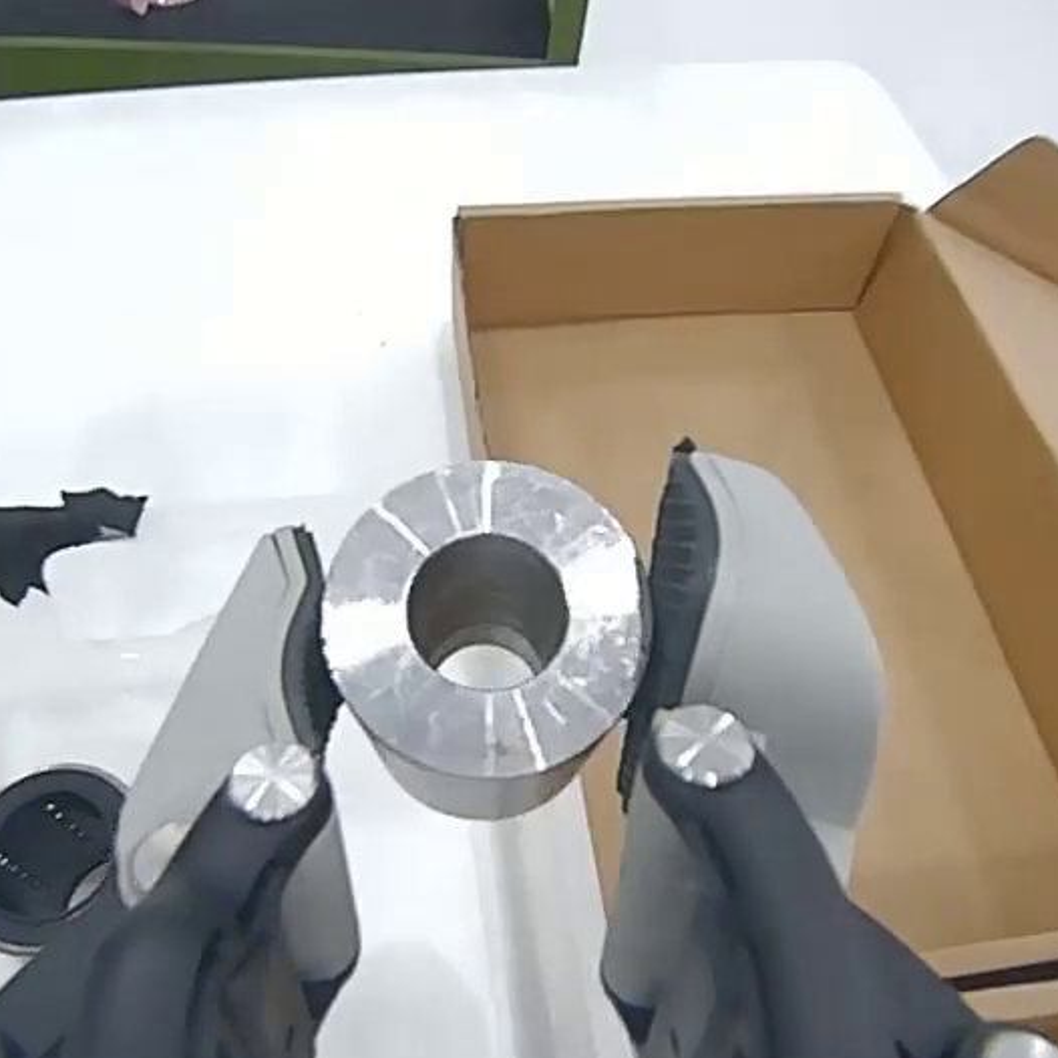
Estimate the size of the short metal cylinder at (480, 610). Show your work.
Physical size ~ 3.9 cm
Edge pixels: (397, 489), (583, 759)
Size in pixels = sqrt((583 - 397)**2 + (759 - 489)**2) = 328 px
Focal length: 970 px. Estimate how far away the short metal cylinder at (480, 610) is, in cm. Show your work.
Depth = focal length * physical size / size in pixels = 970 * 3.9 / 328 = 11.5 cm
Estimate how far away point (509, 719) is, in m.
0.11
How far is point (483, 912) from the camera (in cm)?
31.8
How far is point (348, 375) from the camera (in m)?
0.45
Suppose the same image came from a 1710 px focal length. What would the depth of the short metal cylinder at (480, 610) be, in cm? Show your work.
Depth = focal length * physical size / size in pixels = 1710 * 3.9 / 328 = 20.3 cm
